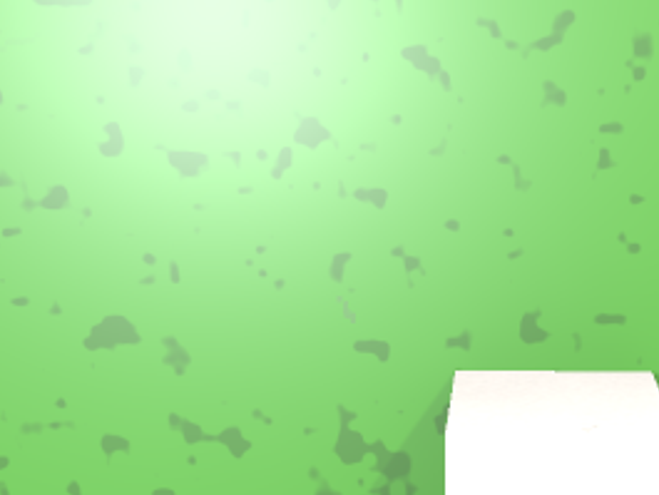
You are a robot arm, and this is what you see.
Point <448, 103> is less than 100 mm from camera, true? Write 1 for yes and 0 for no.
0
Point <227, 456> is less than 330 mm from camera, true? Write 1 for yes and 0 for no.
1
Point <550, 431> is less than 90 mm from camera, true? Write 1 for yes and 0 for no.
0
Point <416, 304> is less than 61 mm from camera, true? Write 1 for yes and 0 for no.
0
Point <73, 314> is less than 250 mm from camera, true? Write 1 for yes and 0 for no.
1
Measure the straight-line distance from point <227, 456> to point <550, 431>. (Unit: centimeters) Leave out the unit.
4.8
